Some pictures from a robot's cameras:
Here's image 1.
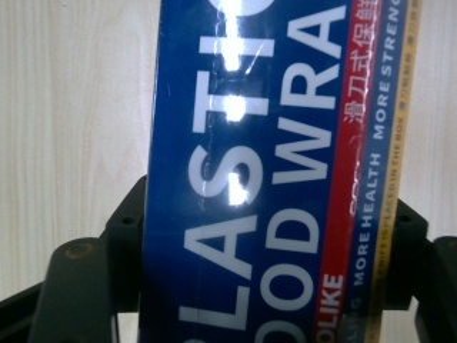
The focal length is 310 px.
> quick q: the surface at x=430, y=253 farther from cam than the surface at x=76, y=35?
no
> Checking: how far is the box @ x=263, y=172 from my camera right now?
6.5 centimeters
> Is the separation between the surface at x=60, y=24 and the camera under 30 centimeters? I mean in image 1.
yes
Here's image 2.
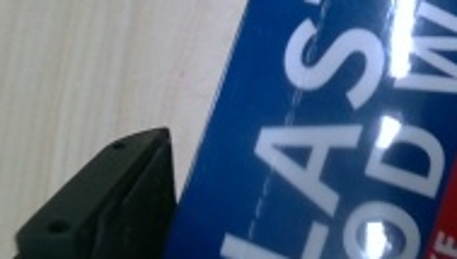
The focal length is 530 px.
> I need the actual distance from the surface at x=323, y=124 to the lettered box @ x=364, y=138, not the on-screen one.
0.7 centimeters
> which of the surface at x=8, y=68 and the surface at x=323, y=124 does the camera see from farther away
the surface at x=8, y=68
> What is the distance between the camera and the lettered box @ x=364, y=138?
7.5 centimeters
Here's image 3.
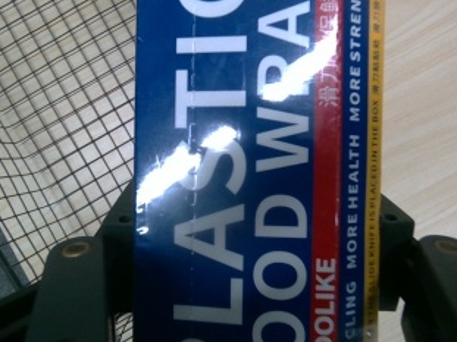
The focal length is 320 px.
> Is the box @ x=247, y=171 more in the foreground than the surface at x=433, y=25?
yes
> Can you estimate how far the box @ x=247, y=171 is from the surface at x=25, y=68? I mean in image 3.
22.7 centimeters
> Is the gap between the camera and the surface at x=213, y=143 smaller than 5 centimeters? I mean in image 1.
no
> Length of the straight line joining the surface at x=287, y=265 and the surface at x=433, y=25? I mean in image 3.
25.9 centimeters
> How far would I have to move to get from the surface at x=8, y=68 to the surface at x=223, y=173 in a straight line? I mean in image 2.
18.9 centimeters
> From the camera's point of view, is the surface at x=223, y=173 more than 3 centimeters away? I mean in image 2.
yes
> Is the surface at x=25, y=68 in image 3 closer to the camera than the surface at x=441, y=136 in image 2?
no
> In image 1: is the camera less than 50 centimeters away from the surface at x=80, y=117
yes
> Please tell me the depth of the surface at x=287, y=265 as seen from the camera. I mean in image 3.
6.9 centimeters
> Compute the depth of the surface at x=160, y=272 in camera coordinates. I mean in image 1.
7.0 centimeters
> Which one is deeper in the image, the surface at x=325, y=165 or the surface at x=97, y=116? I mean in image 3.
the surface at x=97, y=116
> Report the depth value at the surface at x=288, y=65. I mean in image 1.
6.3 centimeters
